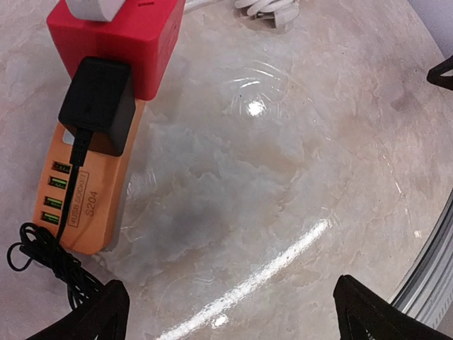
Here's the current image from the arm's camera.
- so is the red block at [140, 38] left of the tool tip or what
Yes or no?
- yes
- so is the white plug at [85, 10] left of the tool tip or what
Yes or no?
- yes
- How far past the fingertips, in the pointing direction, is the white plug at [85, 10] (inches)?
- 1.2 inches
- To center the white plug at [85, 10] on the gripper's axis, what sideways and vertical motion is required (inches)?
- left 2.2 inches; up 4.4 inches
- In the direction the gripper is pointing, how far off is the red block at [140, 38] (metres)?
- 0.044 metres
